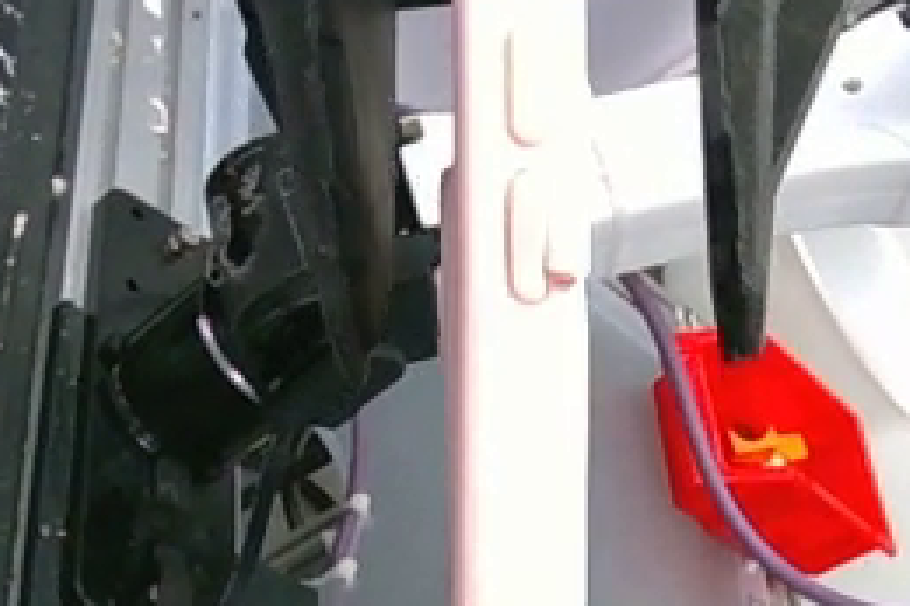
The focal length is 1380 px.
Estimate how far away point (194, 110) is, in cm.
64.8
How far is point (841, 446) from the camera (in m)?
0.958
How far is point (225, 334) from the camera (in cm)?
47.2
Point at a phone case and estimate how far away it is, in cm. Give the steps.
Position in the image: (512, 215)
Endpoints: (450, 406), (586, 409)
Size in pixels = sqrt((586 - 450)^2 + (409 - 406)^2) = 136 px
Physical size: about 1.2 cm
Distance from the camera = focal length * physical size / size in pixels = 1380 * 1.2 / 136 = 12.2 cm
